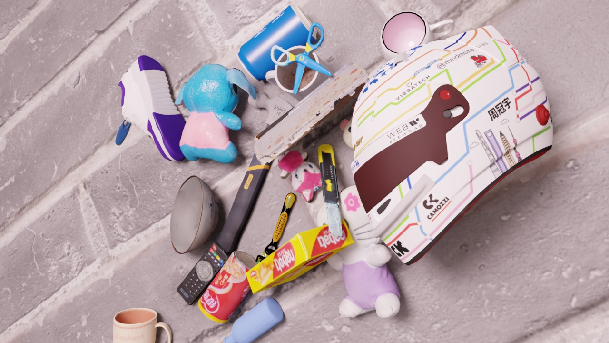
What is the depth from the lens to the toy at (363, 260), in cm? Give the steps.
Edge pixels: (351, 185), (383, 318)
Real size across the view ~ 22.1 cm
Apparent size = sqrt((383 - 351)**2 + (318 - 185)**2) = 137 px
Focal length ~ 440 px
Depth = focal length * real size / apparent size = 440 * 22.1 / 137 = 71.0 cm
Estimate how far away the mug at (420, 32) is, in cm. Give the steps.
Edge pixels: (381, 51), (454, 20)
Real size across the view ~ 13.2 cm
Apparent size = sqrt((454 - 381)**2 + (51 - 20)**2) = 79 px
Depth = focal length * real size / apparent size = 440 * 13.2 / 79 = 73.5 cm
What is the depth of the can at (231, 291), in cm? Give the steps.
Edge pixels: (251, 255), (207, 317)
Real size across the view ~ 14.1 cm
Apparent size = sqrt((251 - 207)**2 + (317 - 255)**2) = 76 px
Depth = focal length * real size / apparent size = 440 * 14.1 / 76 = 81.6 cm
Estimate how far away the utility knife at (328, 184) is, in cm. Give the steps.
Edge pixels: (325, 143), (335, 235)
Real size across the view ~ 14.9 cm
Apparent size = sqrt((335 - 325)**2 + (235 - 143)**2) = 93 px
Depth = focal length * real size / apparent size = 440 * 14.9 / 93 = 70.5 cm
